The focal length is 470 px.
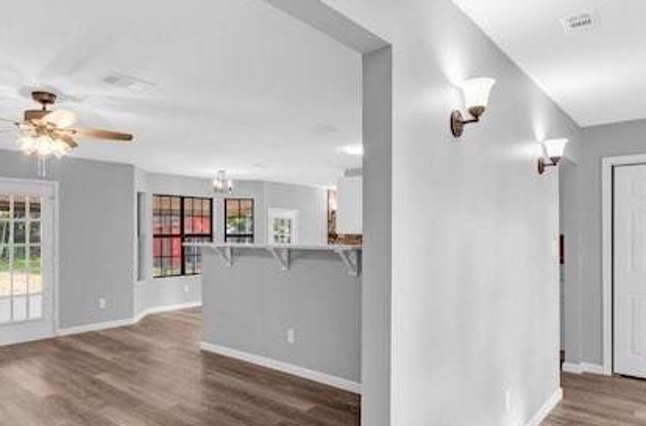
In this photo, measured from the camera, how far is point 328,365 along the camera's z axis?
4324 mm

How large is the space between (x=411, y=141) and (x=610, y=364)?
165 inches

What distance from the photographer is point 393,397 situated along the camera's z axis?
179 cm

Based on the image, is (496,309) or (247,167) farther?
(247,167)

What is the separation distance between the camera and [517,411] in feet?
10.2

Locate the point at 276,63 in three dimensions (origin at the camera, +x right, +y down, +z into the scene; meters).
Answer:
(-0.30, -0.94, 3.02)

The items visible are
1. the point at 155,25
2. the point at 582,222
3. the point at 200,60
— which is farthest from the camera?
the point at 582,222

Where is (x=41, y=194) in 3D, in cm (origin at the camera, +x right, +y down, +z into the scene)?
(-371, -25, 589)

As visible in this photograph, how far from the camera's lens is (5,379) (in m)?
4.16

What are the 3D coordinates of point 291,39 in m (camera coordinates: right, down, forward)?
(-0.19, -0.96, 2.67)

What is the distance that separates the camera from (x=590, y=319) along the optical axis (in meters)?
4.96

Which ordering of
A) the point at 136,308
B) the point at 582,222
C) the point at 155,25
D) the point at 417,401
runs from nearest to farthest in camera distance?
the point at 417,401 → the point at 155,25 → the point at 582,222 → the point at 136,308

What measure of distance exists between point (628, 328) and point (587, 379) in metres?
0.64

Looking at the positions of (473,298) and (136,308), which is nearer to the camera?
(473,298)

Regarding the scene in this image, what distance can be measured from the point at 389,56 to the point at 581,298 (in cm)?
420

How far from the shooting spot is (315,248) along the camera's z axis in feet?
13.9

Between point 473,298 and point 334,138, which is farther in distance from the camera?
point 334,138

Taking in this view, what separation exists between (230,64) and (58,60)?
3.43 feet

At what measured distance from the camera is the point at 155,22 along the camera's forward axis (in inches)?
93.9

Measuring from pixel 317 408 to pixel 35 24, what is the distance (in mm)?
3192

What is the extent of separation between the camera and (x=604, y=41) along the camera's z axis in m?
2.87

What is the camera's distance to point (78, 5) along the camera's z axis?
7.14 feet

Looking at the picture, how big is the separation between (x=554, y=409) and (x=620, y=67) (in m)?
2.54
